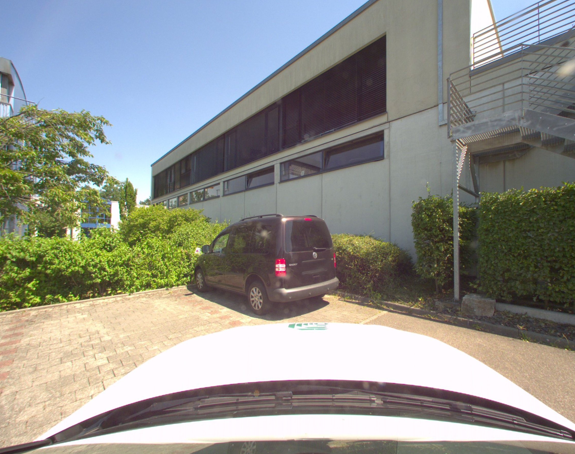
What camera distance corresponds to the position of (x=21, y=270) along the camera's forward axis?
5.39 metres

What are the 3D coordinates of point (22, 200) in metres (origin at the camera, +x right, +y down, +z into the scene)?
(-7.19, -0.71, 7.32)

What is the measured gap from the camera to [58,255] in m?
5.67

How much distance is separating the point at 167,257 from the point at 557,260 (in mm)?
8476

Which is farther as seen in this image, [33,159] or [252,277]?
[33,159]

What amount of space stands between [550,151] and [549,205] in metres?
1.46

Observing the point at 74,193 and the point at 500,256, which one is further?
the point at 74,193

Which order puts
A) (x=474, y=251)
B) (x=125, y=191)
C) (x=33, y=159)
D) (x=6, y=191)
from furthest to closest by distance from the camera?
(x=125, y=191) > (x=33, y=159) > (x=6, y=191) > (x=474, y=251)

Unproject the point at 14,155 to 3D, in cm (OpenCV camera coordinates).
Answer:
(-786, -203, 781)

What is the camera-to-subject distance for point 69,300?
586 cm

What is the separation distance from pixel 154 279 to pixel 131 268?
0.63m

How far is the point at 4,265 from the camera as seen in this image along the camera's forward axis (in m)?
5.48

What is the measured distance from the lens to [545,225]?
3430 millimetres

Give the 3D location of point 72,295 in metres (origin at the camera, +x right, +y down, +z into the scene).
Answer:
(-4.79, 1.52, 5.93)

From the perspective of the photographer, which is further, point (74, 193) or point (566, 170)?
point (74, 193)

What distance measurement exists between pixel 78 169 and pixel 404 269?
1070 centimetres

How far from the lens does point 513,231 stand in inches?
146

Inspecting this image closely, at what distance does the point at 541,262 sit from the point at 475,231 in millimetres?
964

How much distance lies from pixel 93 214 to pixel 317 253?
8004mm

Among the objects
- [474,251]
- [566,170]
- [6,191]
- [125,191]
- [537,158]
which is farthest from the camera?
[125,191]

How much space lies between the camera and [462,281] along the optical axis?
5.43m

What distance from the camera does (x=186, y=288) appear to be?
275 inches

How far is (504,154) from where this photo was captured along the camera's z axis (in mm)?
5499
